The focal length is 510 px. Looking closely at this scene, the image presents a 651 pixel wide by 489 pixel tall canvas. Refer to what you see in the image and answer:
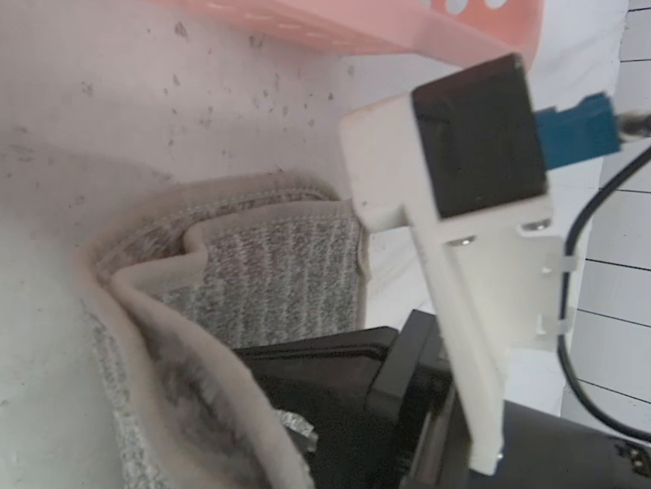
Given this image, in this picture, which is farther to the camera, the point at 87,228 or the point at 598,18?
the point at 598,18

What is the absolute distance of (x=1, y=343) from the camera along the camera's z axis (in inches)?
5.34

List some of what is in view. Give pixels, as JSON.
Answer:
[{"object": "square dishcloth", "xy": [283, 278]}]

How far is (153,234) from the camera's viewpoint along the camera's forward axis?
164 mm

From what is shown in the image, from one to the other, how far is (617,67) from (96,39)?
24.57 inches

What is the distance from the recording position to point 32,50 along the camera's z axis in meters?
0.130

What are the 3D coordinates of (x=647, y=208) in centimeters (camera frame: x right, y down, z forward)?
(35.2, -3.7, 61.1)

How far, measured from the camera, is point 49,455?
0.502 ft

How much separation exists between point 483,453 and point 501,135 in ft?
0.233

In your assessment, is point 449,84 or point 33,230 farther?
point 33,230

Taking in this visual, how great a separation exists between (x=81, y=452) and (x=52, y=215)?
2.97 inches

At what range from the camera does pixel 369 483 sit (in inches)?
5.49

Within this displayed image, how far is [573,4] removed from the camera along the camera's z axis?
1.532 feet

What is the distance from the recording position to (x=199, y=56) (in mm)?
172

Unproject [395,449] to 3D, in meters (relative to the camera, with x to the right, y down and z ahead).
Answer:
(0.018, 0.051, 0.140)

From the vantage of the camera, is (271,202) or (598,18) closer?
(271,202)

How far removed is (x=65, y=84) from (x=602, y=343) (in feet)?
2.183

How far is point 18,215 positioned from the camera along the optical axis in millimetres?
134
